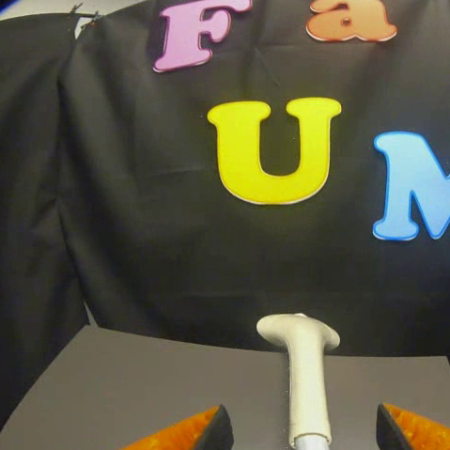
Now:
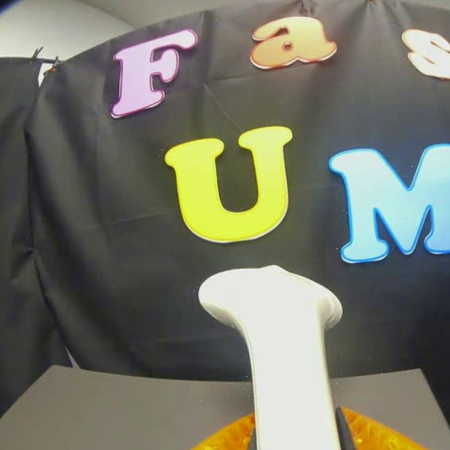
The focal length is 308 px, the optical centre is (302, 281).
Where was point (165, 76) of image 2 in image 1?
[215, 36]
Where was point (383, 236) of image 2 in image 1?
[415, 218]
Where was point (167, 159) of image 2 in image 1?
[210, 116]
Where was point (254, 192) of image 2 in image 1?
[296, 158]
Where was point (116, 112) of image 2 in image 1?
[159, 66]
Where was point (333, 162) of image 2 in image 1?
[377, 141]
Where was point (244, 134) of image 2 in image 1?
[293, 102]
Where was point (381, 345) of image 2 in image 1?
[396, 321]
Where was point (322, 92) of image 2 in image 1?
[376, 72]
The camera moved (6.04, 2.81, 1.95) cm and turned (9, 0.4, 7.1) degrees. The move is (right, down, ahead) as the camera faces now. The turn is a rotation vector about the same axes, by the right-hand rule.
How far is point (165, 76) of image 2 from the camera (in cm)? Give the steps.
Match in image 1: (215, 36)
Lens distortion: too large to triangulate
Estimated depth ≈ 58.3 cm
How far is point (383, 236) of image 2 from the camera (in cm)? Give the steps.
Match in image 1: (415, 218)
Lens distortion: too large to triangulate
Estimated depth ≈ 71.9 cm
